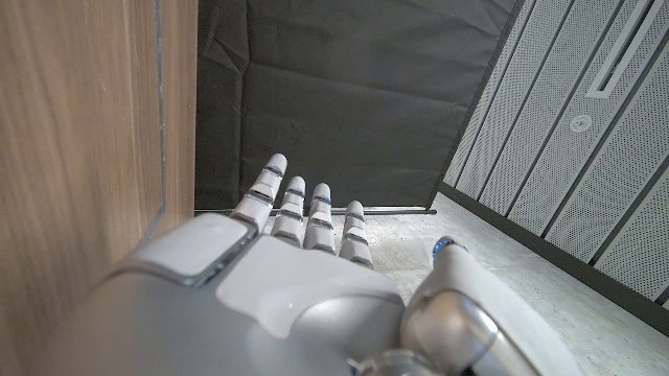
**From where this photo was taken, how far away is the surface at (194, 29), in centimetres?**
44.6 cm

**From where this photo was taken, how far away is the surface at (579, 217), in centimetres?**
104.8 cm

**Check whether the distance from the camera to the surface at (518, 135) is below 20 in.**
no

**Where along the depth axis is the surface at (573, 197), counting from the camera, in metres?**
1.069 m

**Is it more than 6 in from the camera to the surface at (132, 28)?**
yes

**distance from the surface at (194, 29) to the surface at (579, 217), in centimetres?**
153.9 cm

